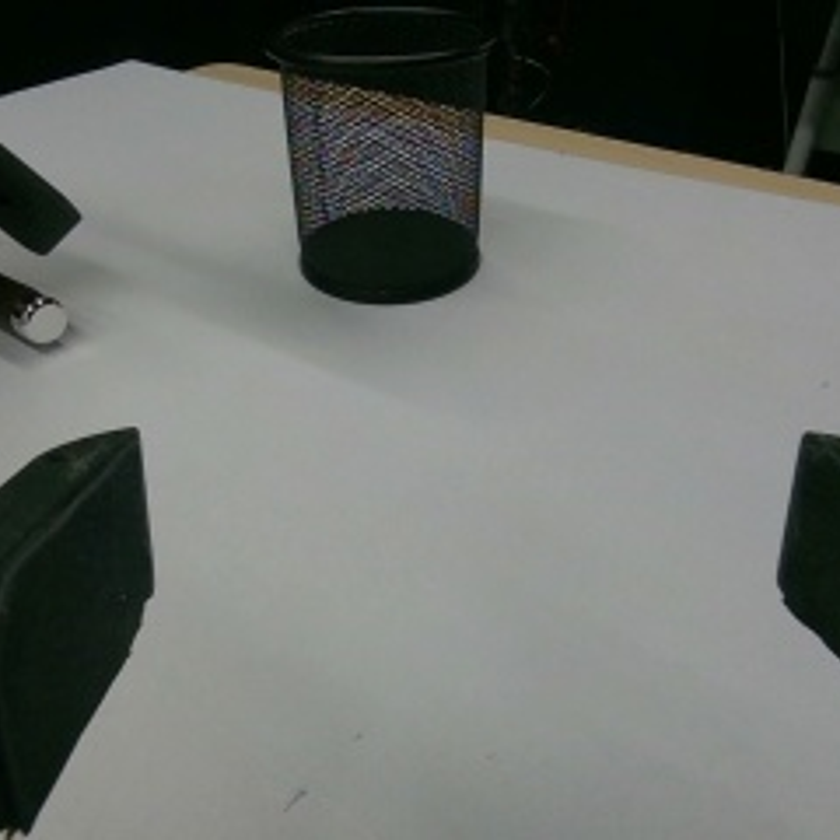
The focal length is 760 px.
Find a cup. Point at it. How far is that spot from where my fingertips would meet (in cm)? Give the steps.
Where the fingertips would meet: pixel (457, 463), depth ~ 11.2 cm
Cup: pixel (386, 148), depth ~ 28.2 cm
Ahead = object depth - fingertip depth = 28.2 - 11.2 = 17.0 cm
Right of the fingertips ~ -1.3 cm
Down from the fingertips ~ -10.7 cm
Distance = sqrt(ahead**2 + right**2 + down**2) = sqrt(17.0**2 + (-1.3)**2 + (-10.7)**2) = 20.1 cm
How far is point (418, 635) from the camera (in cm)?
19.7
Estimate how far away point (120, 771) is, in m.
0.170
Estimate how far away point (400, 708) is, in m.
0.181
